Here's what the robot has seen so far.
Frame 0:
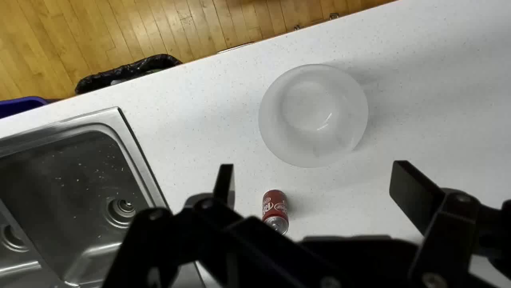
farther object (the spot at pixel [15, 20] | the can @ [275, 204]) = the spot at pixel [15, 20]
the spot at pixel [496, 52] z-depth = 56.1 centimetres
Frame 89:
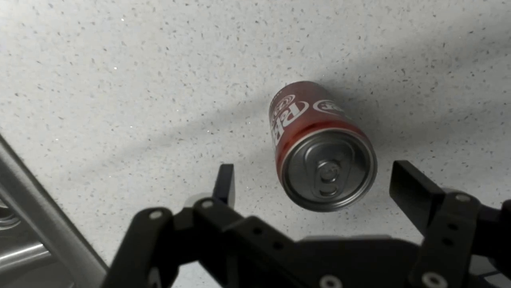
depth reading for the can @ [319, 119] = 16.2 centimetres
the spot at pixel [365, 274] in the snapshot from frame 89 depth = 7.9 centimetres
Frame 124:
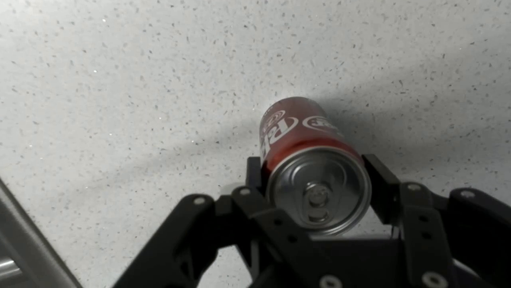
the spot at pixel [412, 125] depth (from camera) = 24.3 centimetres
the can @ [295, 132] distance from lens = 15.7 centimetres
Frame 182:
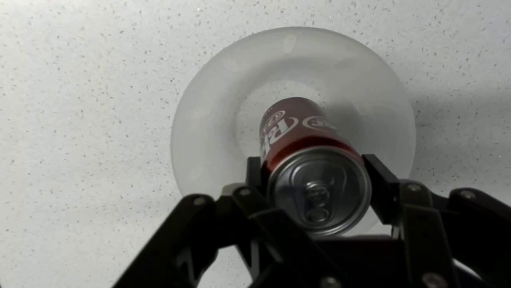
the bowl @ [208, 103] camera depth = 24.0 centimetres
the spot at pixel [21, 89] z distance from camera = 30.6 centimetres
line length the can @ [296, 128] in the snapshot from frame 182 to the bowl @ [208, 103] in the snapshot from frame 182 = 10.2 centimetres
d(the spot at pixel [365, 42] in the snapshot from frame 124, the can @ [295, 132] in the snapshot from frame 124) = 11.0 centimetres
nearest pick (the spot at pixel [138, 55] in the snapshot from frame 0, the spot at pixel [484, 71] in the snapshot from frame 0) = the spot at pixel [484, 71] in the snapshot from frame 0
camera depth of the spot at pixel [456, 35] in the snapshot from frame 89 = 23.3 centimetres
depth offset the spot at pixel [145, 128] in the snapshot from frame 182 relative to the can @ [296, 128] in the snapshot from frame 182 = 15.8 centimetres
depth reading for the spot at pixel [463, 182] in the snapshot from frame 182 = 34.4 centimetres
